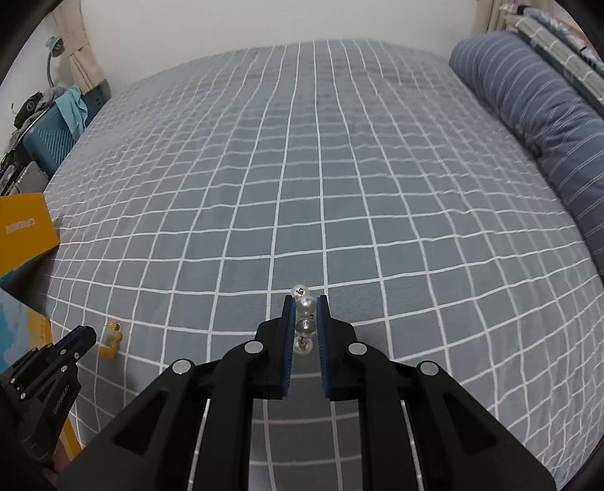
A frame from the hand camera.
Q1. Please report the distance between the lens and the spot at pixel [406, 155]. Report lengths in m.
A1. 0.312 metres

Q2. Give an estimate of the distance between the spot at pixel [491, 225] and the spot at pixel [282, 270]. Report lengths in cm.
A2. 26.1 centimetres

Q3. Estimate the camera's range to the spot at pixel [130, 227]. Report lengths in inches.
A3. 9.9 inches

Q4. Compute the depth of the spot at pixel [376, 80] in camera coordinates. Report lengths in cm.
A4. 48.7 centimetres

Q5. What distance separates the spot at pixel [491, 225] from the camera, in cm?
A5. 22.8 centimetres

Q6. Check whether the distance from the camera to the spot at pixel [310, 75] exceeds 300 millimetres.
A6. Yes

